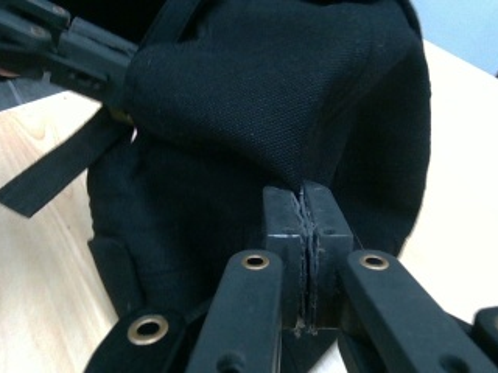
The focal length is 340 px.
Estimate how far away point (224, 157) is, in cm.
12.5
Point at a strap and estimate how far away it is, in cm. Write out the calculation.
Location: (31, 190)
Edges: (52, 151), (73, 178)
Size in the image = √((73 − 52)² + (178 − 151)²) = 34 px
Actual size ≈ 1.5 cm
Distance = focal length × actual size / size in the image = 340 × 1.5 / 34 = 15.0 cm
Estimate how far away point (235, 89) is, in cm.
10.1
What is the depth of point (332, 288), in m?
0.079
